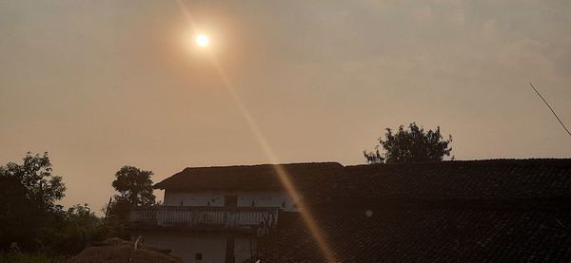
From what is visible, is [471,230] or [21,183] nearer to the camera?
[471,230]

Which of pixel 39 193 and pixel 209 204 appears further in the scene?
pixel 39 193

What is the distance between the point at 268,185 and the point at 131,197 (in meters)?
34.1

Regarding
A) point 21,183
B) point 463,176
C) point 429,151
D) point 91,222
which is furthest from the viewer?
point 91,222

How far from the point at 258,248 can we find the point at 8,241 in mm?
25267

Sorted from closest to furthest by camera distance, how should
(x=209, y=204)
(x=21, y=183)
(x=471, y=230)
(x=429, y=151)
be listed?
(x=471, y=230), (x=209, y=204), (x=21, y=183), (x=429, y=151)

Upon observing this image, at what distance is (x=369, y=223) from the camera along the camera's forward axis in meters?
26.1

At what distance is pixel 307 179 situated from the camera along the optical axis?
33594 millimetres

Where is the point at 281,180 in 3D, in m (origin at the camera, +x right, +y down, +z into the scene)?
(-0.28, 3.23, 33.66)

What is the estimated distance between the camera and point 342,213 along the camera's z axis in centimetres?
2820

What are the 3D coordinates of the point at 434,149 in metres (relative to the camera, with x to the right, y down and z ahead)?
(16.17, 1.96, 55.97)

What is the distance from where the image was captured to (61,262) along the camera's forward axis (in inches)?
1177

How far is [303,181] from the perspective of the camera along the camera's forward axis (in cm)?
3334

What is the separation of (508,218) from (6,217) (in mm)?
36812

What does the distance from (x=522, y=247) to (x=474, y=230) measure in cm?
267

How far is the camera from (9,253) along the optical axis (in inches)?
1405

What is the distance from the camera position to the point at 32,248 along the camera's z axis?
41844mm

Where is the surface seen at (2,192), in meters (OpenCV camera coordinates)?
(-23.87, 5.14, 43.47)

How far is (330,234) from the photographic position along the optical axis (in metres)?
25.6

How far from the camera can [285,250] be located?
81.8 feet

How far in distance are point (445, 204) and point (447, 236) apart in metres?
3.54

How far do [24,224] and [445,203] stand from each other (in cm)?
3384
